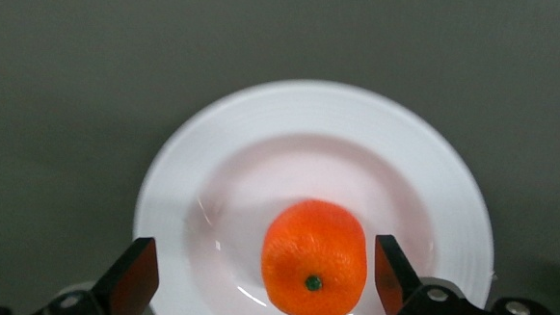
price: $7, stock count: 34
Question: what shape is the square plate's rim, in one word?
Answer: round

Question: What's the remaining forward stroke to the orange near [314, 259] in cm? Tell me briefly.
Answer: Around 4.5 cm to go.

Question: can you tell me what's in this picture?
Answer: an orange fruit with a small green stem spot sits on a white plate on a dark grey-green surface, with two gripper fingers reaching in from the bottom.

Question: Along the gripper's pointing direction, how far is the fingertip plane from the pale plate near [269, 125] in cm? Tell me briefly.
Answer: Close to 8.3 cm.

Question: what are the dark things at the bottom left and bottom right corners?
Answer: they're the fingers of a gripper.

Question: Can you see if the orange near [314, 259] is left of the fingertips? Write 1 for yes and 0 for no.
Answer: 0

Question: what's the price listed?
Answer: it's $7

